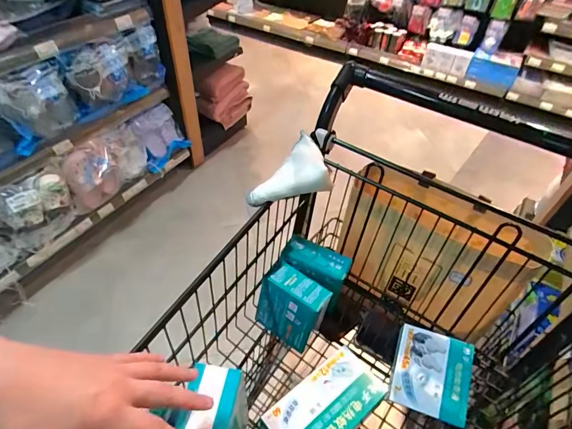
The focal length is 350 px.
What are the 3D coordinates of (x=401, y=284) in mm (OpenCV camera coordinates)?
(211, 129, 649)

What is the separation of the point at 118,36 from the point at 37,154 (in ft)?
1.83

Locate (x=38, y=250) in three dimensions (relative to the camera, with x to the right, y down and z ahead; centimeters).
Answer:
(-100.1, 14.3, 143.8)

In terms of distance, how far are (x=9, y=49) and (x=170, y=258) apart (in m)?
1.02

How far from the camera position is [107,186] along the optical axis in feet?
5.17

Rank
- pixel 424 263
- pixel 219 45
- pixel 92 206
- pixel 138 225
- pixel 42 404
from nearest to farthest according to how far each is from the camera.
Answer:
1. pixel 42 404
2. pixel 424 263
3. pixel 92 206
4. pixel 138 225
5. pixel 219 45

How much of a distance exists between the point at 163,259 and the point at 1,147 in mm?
790

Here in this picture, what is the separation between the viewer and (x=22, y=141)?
4.037 feet

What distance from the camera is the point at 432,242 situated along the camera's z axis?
577 millimetres

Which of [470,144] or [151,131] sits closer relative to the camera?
[151,131]

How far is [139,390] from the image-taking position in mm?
293

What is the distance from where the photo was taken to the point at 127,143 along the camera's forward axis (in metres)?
1.68

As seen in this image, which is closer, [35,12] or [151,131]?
[35,12]

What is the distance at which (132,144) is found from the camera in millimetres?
1692

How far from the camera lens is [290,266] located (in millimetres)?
575

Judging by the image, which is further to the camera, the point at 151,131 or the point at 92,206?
the point at 151,131

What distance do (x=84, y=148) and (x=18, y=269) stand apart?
0.54 metres

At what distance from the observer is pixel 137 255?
1.72 metres

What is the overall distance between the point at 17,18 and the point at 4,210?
631 mm

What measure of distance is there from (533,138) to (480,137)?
205.4 centimetres

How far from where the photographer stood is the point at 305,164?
1.745ft

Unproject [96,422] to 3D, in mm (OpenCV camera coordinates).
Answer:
(-138, 151, 258)

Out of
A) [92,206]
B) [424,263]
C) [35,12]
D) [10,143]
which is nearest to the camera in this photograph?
[424,263]
